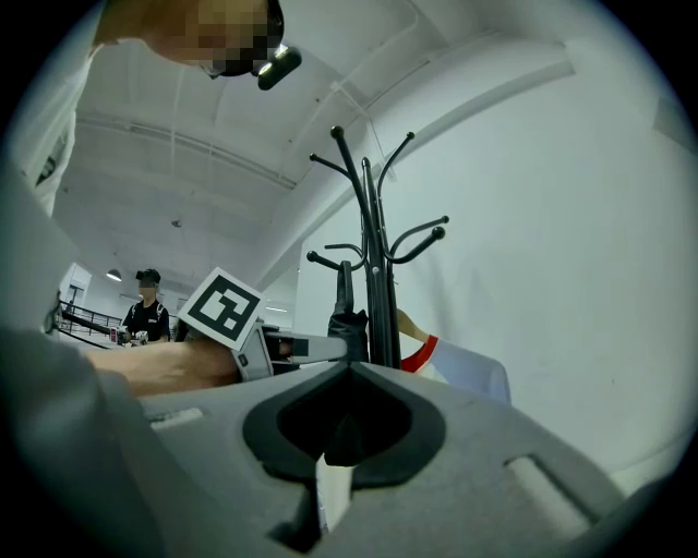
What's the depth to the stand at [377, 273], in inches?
12.0

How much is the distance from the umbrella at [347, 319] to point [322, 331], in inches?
30.2

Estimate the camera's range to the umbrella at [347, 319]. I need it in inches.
10.4

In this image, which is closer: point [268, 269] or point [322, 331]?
point [322, 331]

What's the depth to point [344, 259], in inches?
39.3

